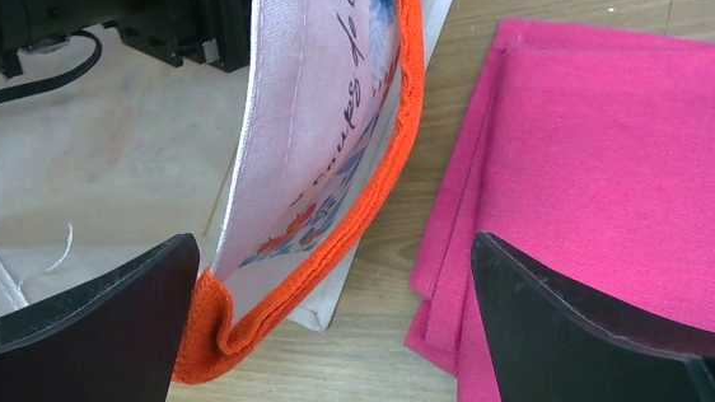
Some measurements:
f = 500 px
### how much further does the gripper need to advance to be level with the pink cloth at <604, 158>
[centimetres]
About 11.3 cm along the axis.

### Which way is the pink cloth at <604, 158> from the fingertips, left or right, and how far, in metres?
0.154 m to the right, more or less.

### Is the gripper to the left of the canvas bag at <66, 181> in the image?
No

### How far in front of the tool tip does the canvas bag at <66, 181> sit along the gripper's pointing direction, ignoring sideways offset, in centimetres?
Roughly 11.4 cm ahead of the tips.

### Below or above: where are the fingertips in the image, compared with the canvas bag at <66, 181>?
In the image, the fingertips are below the canvas bag at <66, 181>.

